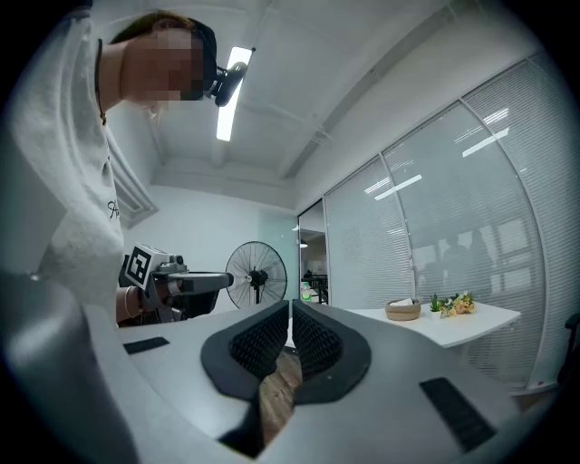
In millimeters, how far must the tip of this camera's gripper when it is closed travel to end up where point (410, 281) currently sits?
1383

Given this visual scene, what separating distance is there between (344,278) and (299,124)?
255.9cm

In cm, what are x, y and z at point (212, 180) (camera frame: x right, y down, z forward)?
(-156.8, -103.8, 236.1)

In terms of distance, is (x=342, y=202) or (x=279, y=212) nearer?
(x=342, y=202)

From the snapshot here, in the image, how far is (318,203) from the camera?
95.26 inches

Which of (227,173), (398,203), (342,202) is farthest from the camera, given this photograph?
(227,173)

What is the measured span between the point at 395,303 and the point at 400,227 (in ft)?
2.558

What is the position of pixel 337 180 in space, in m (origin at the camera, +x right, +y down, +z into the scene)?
(0.658, -0.781, 1.890)

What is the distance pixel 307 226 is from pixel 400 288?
1.971 metres

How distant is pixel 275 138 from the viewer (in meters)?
2.276

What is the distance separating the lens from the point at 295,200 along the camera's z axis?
120.78 inches

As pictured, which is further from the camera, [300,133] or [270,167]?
[270,167]

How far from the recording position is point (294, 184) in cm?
323.0

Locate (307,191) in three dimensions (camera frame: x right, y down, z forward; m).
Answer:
(0.297, -0.842, 2.657)

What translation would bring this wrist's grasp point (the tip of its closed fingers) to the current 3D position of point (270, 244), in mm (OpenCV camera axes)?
(-406, 140, 2410)

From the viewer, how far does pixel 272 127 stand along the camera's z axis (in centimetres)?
204.3

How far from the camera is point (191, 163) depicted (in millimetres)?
2239

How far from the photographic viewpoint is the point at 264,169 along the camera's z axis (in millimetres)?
2990

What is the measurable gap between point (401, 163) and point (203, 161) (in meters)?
3.314

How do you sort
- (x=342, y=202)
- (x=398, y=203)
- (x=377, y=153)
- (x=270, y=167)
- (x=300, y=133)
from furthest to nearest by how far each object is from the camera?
(x=270, y=167)
(x=300, y=133)
(x=342, y=202)
(x=377, y=153)
(x=398, y=203)

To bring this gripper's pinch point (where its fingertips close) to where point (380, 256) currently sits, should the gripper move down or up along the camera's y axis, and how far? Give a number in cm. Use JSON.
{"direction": "down", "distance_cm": 17.6}

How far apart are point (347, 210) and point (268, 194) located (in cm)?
175.1

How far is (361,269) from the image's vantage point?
57.16 inches

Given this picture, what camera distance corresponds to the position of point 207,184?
2.304 meters

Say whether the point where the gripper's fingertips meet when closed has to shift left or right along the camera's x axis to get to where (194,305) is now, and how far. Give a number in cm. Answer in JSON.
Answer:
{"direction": "left", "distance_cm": 18.9}

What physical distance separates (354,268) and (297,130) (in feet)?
8.036

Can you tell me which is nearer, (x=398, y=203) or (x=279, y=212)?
(x=398, y=203)
